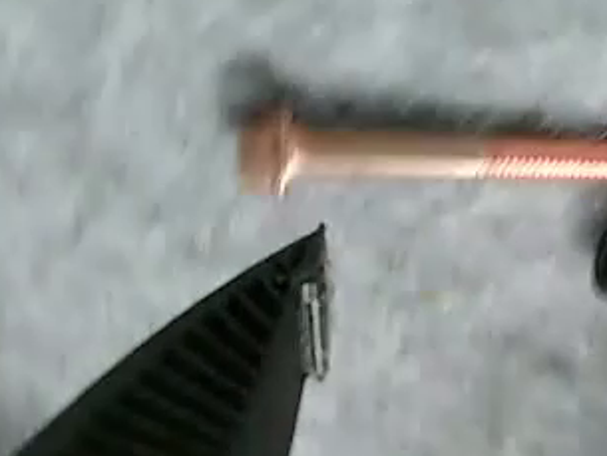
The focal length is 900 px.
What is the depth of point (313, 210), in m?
0.195
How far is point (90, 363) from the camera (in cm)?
21.0
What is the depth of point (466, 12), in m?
0.176
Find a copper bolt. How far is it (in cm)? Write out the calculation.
Pixel: (283, 150)
Edge pixels: (241, 153), (595, 139)
Size in the image = sqrt((595 - 241)**2 + (153 - 139)**2) = 354 px
Actual size ~ 7.4 cm
Depth = focal length * actual size / size in the image = 900 * 7.4 / 354 = 18.8 cm
